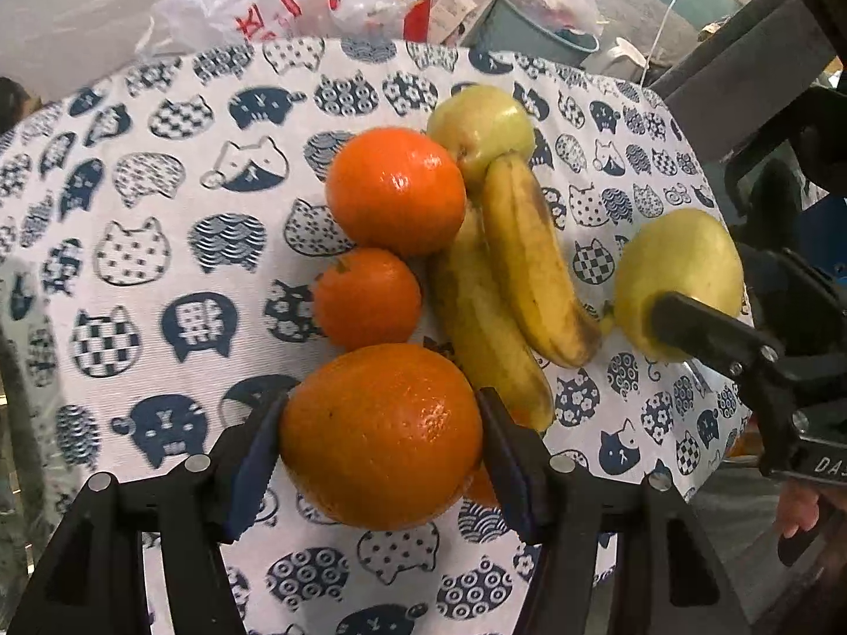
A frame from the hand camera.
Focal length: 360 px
Prompt: Of the two, the yellow pear at (683, 252) and the white plastic bag at (248, 4), which is closest to the camera?
Response: The yellow pear, by the look of it.

Prompt: Please compute the straight-line distance between the yellow pear at (683, 252) and the white plastic bag at (248, 4).
Response: Looks like 25 inches.

Prompt: Could you tell me whether the small orange at (394, 188) would fit into a gap 3.8 inches wide? (Y/N)
Response: Y

Prompt: At what distance from the camera does the small orange at (394, 188) appear?
Response: It's about 6 inches away.

